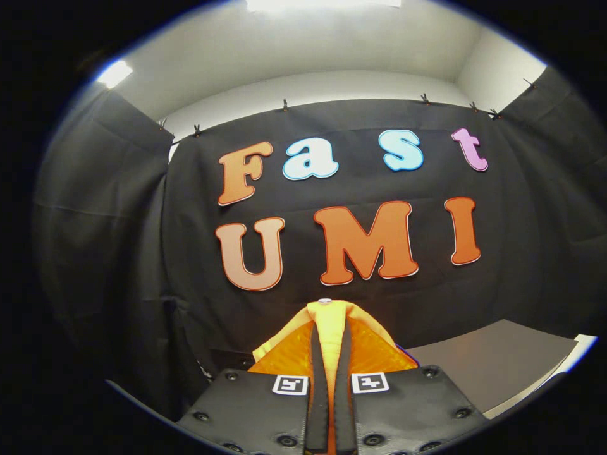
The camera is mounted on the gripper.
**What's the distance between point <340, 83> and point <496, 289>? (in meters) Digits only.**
1.770

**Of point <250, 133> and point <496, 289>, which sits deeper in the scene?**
point <250, 133>

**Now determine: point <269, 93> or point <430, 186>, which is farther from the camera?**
point <269, 93>

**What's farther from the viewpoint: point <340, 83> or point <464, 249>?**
point <340, 83>

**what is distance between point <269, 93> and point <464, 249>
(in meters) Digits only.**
1.709

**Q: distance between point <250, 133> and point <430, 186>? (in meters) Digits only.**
1.011

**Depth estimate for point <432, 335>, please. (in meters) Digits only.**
0.628

